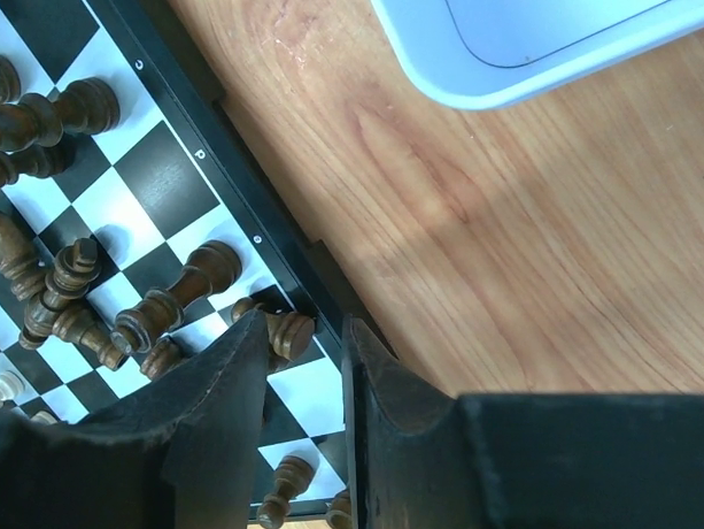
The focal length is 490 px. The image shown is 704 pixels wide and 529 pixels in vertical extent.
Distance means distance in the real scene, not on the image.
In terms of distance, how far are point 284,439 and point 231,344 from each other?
10.7cm

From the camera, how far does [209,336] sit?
18.9 centimetres

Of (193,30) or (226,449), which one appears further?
(193,30)

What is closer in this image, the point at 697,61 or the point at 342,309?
the point at 697,61

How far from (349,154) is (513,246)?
0.184ft

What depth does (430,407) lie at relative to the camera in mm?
78

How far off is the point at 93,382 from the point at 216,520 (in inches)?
7.47

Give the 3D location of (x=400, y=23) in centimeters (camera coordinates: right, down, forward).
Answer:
(0.7, -3.6, 7.3)

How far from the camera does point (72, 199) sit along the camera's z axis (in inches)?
7.15

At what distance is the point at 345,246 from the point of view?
0.17 metres

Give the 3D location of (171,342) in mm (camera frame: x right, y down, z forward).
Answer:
(-73, 31, 194)

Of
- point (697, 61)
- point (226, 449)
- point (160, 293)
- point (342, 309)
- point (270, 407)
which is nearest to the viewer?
point (226, 449)

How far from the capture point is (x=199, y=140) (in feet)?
0.49

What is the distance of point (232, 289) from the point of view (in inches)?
6.82

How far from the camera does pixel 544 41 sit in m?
0.12

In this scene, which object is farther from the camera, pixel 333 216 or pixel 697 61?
pixel 333 216

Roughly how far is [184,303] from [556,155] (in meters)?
0.11

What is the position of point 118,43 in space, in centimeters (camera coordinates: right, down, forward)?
(-7.0, -6.6, 14.3)

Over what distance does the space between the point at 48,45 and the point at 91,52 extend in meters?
0.02

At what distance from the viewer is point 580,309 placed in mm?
150

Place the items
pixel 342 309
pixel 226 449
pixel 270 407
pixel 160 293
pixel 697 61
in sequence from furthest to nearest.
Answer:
pixel 270 407, pixel 342 309, pixel 160 293, pixel 697 61, pixel 226 449

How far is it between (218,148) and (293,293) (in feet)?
0.17

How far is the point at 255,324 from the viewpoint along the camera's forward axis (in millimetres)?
128
